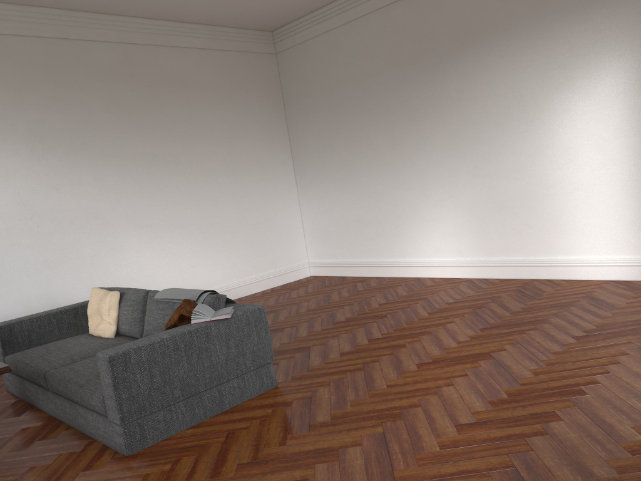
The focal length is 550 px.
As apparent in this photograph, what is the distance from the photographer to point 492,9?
20.7 feet

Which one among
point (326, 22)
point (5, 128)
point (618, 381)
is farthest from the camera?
point (326, 22)

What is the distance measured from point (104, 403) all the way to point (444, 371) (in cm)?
234

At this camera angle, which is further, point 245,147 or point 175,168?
point 245,147

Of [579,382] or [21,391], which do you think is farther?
[21,391]

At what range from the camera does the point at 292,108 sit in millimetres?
8918

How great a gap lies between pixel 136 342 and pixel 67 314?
7.82ft

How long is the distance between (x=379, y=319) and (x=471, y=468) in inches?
123

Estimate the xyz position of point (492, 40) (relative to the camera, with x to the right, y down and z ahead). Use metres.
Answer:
(1.98, -2.44, 6.38)

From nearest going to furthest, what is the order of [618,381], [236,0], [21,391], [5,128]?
[618,381]
[21,391]
[5,128]
[236,0]

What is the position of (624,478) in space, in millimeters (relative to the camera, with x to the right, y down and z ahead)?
(1333, 992, 2434)

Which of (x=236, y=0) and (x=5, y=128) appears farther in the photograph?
(x=236, y=0)

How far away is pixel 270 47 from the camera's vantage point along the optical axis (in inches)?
348

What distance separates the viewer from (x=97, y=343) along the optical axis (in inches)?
194

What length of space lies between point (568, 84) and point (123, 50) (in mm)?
5391

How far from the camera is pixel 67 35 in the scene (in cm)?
666

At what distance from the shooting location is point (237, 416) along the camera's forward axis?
3.79 metres

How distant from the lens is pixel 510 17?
6.18 m

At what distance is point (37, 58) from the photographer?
21.1 ft

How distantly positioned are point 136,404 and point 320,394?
125cm

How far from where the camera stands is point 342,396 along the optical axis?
12.7 feet

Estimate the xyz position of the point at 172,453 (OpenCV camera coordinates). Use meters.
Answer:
(-0.90, 1.22, 3.38)

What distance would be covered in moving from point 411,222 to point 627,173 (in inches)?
109
